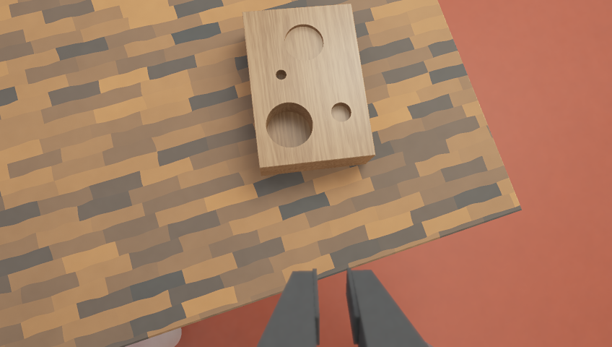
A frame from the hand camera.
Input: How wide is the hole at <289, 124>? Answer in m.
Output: 0.049
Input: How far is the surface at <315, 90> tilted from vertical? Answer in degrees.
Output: 90
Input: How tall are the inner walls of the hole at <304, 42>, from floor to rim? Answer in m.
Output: 0.005
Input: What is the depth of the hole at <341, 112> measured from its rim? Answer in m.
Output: 0.010
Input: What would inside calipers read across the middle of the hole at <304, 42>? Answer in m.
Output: 0.042
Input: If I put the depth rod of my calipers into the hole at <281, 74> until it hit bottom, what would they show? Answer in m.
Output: 0.012
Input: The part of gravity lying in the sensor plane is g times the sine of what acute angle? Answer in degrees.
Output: 11
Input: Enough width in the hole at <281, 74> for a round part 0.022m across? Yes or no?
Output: no
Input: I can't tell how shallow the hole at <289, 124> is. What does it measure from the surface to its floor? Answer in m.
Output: 0.031
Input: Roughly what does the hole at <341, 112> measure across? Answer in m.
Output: 0.022
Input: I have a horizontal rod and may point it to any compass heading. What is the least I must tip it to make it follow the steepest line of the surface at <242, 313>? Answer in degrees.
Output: 0
